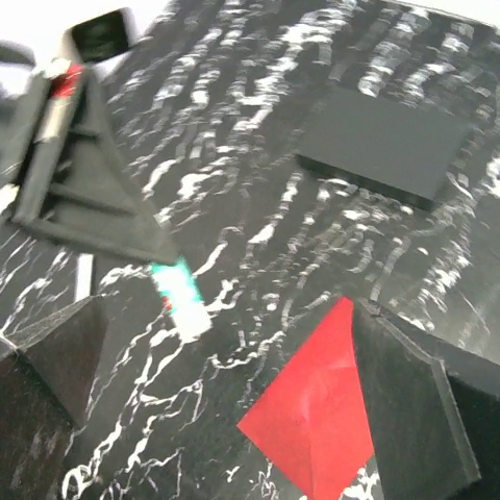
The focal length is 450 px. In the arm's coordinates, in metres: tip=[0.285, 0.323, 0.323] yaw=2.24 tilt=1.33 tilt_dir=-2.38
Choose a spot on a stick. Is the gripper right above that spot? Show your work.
Stick: pixel (179, 300)
Where the gripper would land: (348, 409)
Gap right in the image ≈ -0.063 m
Gap up in the image ≈ 0.040 m
Image right, in the arm's axes = (cos(yaw), sin(yaw)) = (cos(2.24), sin(2.24)) = (-0.620, 0.784)
Image up, in the arm's axes = (-sin(yaw), cos(yaw)) = (-0.784, -0.620)
Move = gap right · image right + gap up · image up = -0.063 · (-0.620, 0.784) + 0.040 · (-0.784, -0.620) = (0.008, -0.074) m
Target = tip + move = (0.285, 0.323) + (0.008, -0.074) = (0.293, 0.249) m
Distance to move = √(0.008² + (-0.074)²) = 0.074 m
Lined up (within 0.02 m)? 0.074 ≥ 0.02, so no
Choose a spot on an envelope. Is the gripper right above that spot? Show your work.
Envelope: pixel (318, 411)
Where the gripper would land: (348, 409)
Gap right in the image ≈ -0.028 m
Gap up in the image ≈ -0.001 m
Image right, in the arm's axes = (cos(yaw), sin(yaw)) = (cos(2.24), sin(2.24)) = (-0.620, 0.784)
Image up, in the arm's axes = (-sin(yaw), cos(yaw)) = (-0.784, -0.620)
Move = gap right · image right + gap up · image up = -0.028 · (-0.620, 0.784) + (-0.001) · (-0.784, -0.620) = (0.018, -0.021) m
Target = tip + move = (0.285, 0.323) + (0.018, -0.021) = (0.303, 0.302) m
Distance to move = √(0.018² + (-0.021)²) = 0.028 m
Lined up (within 0.02 m)? 0.028 ≥ 0.02, so no
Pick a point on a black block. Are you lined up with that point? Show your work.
Black block: pixel (383, 144)
Where the gripper would land: (348, 409)
Gap right in the image ≈ 0.068 m
Gap up in the image ≈ 0.262 m
Image right, in the arm's axes = (cos(yaw), sin(yaw)) = (cos(2.24), sin(2.24)) = (-0.620, 0.784)
Image up, in the arm's axes = (-sin(yaw), cos(yaw)) = (-0.784, -0.620)
Move = gap right · image right + gap up · image up = 0.068 · (-0.620, 0.784) + 0.262 · (-0.784, -0.620) = (-0.248, -0.109) m
Target = tip + move = (0.285, 0.323) + (-0.248, -0.109) = (0.037, 0.214) m
Distance to move = √((-0.248)² + (-0.109)²) = 0.271 m
Lined up (within 0.02 m)? 0.271 ≥ 0.02, so no
